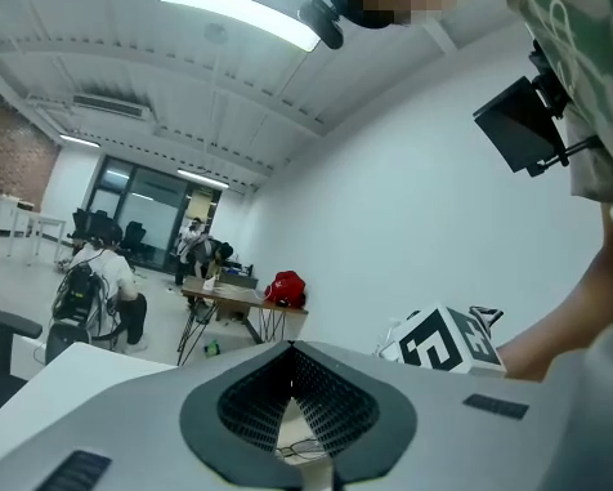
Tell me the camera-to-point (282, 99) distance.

Approx. 2.02 meters

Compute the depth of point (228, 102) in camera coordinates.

Approx. 2.14 meters

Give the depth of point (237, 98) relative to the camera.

Approx. 1.83 meters

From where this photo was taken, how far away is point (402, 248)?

Approx. 1.06 meters

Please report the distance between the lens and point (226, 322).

Approx. 2.60 meters

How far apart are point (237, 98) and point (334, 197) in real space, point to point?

Approx. 1.60 meters

